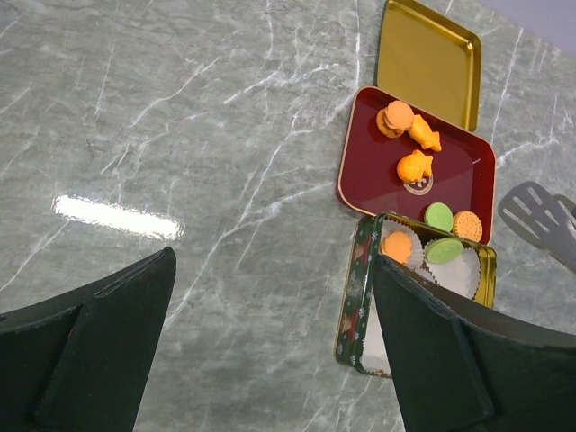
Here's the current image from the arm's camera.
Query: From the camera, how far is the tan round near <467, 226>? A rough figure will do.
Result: approx. 47 cm
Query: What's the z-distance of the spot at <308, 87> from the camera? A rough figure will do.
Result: approx. 44 cm
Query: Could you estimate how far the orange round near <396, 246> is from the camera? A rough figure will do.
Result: approx. 42 cm
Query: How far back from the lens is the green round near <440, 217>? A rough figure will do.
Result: approx. 46 cm
